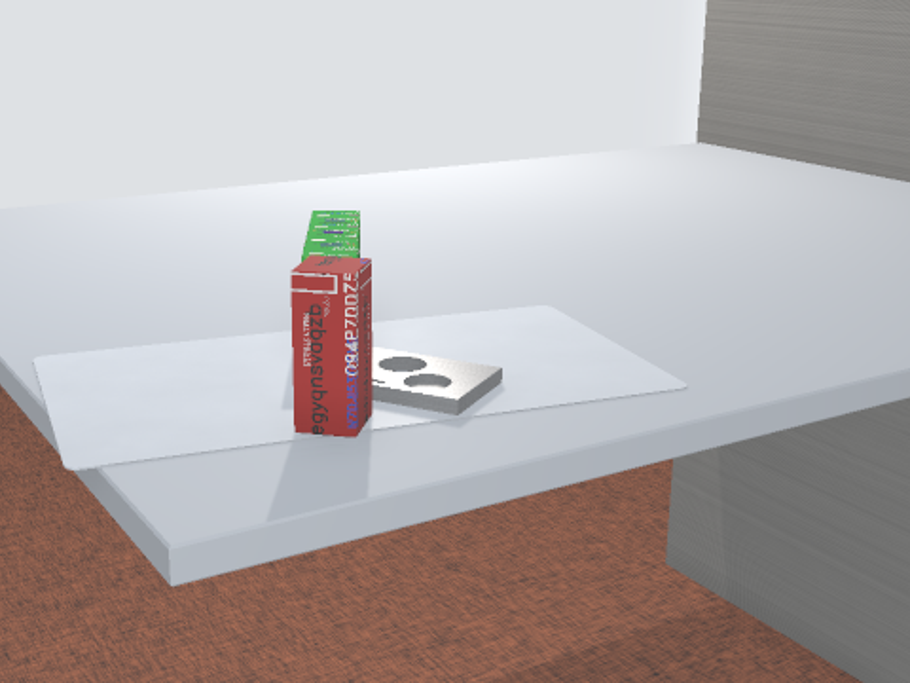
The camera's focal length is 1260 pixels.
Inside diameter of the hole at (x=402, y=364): 42 mm
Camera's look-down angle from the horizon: 17°
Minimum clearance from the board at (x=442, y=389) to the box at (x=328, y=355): 30 mm
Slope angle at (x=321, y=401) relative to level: 90°
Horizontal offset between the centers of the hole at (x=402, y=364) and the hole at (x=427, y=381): 49 mm
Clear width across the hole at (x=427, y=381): 40 mm
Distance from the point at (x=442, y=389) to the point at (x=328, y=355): 119 mm
